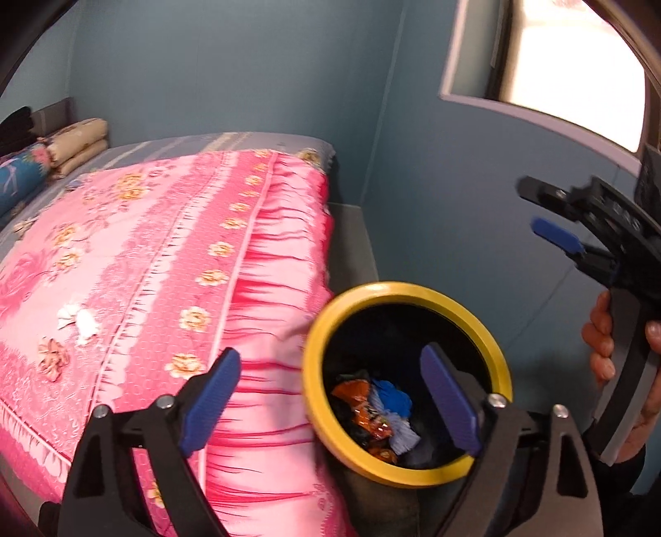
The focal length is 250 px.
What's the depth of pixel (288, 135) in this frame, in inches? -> Maybe 54.4 inches.
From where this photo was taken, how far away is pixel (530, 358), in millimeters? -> Looks like 312 millimeters.
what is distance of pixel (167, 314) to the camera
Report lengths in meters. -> The camera is 0.339 meters from pixel (167, 314).
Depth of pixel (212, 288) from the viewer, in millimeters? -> It's roughly 393 millimeters from the lens.
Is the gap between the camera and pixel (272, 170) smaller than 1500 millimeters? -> yes
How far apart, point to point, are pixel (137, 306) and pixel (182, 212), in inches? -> It's about 11.5 inches.
